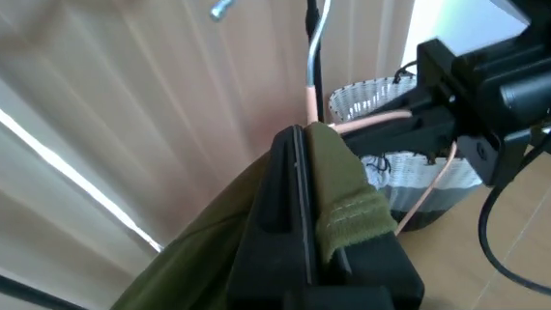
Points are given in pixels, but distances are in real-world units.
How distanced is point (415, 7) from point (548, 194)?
0.914m

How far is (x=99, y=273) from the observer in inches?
37.49

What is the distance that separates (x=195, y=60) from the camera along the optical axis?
0.733 m

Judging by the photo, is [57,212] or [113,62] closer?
[113,62]

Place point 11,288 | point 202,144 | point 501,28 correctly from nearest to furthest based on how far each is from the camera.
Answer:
point 11,288 < point 202,144 < point 501,28

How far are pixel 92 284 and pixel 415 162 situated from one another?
3.236 feet

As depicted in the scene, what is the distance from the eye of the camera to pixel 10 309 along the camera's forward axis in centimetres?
80.5

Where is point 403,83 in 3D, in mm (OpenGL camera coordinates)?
(415, 234, -1013)

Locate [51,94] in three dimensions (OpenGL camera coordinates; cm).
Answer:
(-42.7, 11.7, -60.2)

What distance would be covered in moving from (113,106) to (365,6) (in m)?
0.888

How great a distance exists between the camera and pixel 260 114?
104.3 centimetres

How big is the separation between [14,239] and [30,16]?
484 mm

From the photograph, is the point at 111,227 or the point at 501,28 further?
the point at 501,28

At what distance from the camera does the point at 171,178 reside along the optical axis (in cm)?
91.9

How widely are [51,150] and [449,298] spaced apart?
116.4cm

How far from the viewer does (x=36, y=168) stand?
0.619 meters

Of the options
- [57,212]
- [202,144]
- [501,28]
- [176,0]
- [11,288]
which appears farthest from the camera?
[501,28]

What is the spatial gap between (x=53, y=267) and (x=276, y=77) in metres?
0.796

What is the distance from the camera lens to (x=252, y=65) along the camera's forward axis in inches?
35.58

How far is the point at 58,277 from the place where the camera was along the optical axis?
32.39 inches

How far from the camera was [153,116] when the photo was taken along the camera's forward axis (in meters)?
0.746

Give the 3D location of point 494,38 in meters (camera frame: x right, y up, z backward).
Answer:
(0.876, 0.469, -1.231)

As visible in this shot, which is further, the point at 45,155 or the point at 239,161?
the point at 239,161
